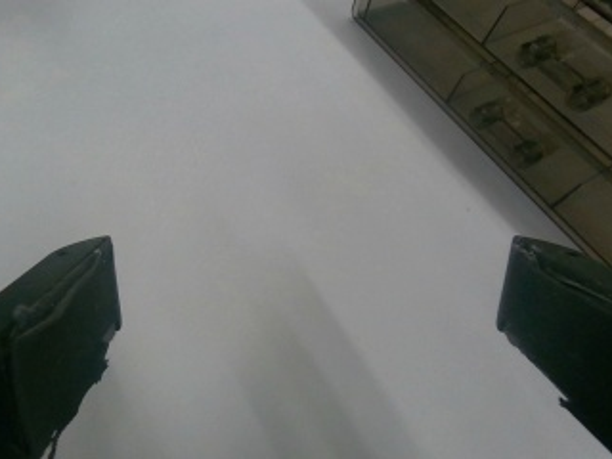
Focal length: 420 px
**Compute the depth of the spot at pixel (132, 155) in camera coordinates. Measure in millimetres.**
178 mm

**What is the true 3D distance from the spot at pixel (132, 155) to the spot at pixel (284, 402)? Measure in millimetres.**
120 mm

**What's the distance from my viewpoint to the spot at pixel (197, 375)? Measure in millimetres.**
140 mm

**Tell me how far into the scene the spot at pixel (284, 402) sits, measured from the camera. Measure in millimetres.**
141 mm

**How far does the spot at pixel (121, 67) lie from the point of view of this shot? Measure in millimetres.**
202 mm

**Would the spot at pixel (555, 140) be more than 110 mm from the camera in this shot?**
Yes

